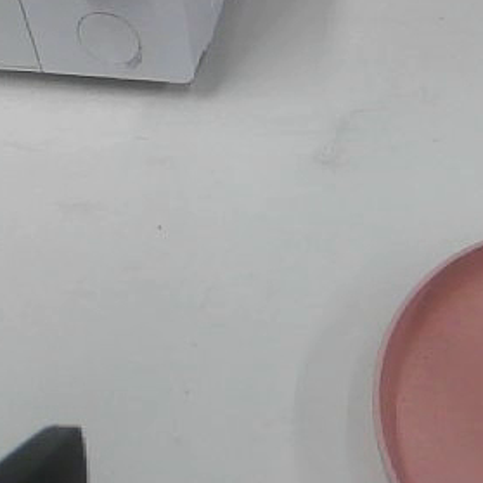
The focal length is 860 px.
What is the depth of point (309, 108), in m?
0.528
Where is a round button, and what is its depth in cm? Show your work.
Pixel: (106, 35)
Edge pixels: (80, 38), (139, 38)
Apparent span = 139 - 80 = 59 px
Actual span: about 3.4 cm
Depth = focal length * actual span / apparent span = 860 * 3.4 / 59 = 49.6 cm
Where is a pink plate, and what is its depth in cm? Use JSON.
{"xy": [480, 450], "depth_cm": 37.1}
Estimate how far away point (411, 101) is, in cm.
53.2
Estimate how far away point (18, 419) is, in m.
0.387
